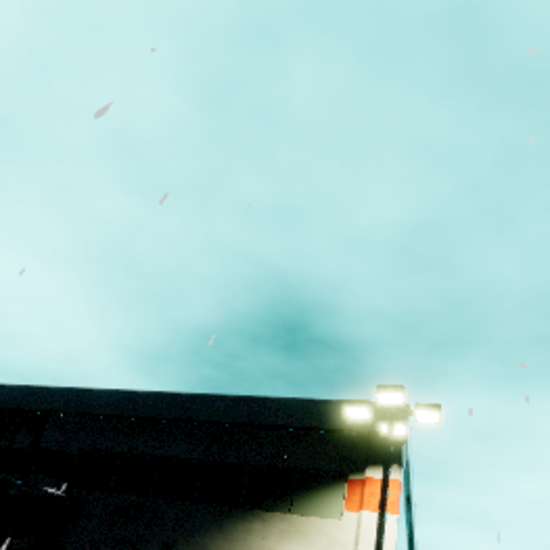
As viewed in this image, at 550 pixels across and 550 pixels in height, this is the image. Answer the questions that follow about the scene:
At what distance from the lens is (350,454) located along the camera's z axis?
64.5ft

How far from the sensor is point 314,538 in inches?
714

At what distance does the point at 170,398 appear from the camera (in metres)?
21.8

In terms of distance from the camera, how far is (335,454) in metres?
19.7

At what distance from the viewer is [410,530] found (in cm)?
2575
